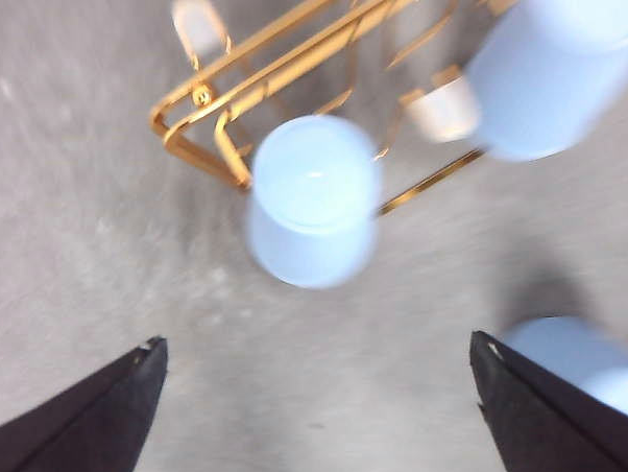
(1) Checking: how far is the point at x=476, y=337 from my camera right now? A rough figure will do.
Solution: 5 in
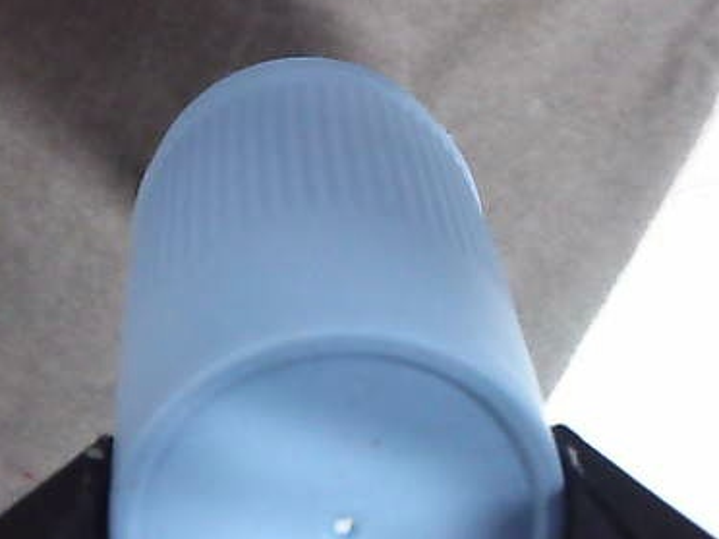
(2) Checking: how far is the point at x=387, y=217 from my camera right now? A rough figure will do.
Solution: 5 in
